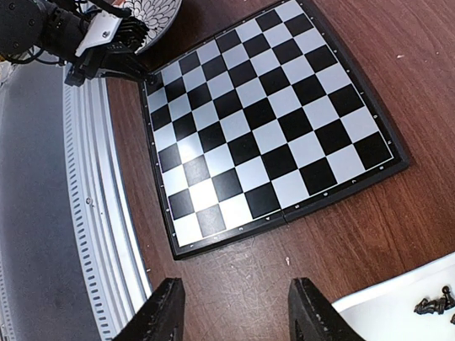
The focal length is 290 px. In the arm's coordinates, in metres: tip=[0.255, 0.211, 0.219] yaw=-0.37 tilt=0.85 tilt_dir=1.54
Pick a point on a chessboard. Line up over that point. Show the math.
Chessboard: at (270, 128)
Where the gripper would land: (307, 260)
Offset right in the picture ≈ -0.029 m
Offset up in the picture ≈ 0.144 m
Picture right, in the arm's axes = (cos(yaw), sin(yaw)) = (cos(-0.37), sin(-0.37)) = (0.932, -0.362)
Picture up, in the arm's axes = (-sin(yaw), cos(yaw)) = (0.362, 0.932)
Move = offset right × picture right + offset up × picture up = -0.029 × (0.932, -0.362) + 0.144 × (0.362, 0.932) = (0.025, 0.145) m
New position = tip + move = (0.255, 0.211) + (0.025, 0.145) = (0.280, 0.356) m
Length of the move = √(0.025² + 0.145²) = 0.147 m
Lined up already (within 0.02 m)? 0.147 ≥ 0.02, so no
